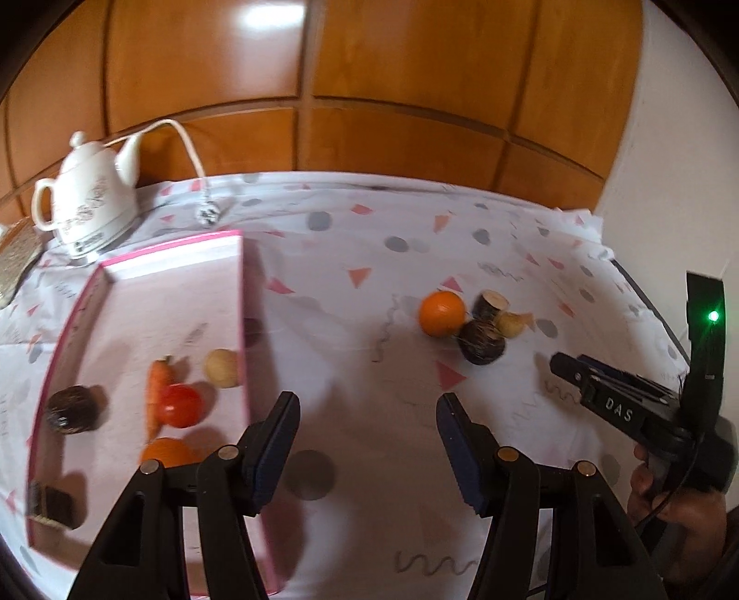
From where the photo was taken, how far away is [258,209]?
0.365m

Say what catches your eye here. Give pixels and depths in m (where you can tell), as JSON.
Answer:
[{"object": "tabletop", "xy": [378, 259], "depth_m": 0.314}, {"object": "pink tray", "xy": [242, 296]}]

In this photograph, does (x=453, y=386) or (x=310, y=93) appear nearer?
(x=453, y=386)

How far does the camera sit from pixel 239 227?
0.313m

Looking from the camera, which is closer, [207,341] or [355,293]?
[207,341]

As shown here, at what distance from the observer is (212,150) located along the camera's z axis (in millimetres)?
365

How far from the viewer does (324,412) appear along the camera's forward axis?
0.175 meters

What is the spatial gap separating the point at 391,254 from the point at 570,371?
22.9 centimetres

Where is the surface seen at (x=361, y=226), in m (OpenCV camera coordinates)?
(-0.005, -0.119, 0.343)

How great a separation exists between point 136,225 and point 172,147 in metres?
0.150

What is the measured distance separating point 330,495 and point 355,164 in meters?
0.480

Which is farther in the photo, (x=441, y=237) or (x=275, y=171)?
(x=275, y=171)

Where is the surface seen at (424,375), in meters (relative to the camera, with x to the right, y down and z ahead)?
(0.044, 0.041, 0.209)

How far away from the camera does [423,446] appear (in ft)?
0.547

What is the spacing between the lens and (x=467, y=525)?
0.424 feet

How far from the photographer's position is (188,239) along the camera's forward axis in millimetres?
248

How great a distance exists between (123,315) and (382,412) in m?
0.256

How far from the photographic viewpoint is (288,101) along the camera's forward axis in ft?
1.118
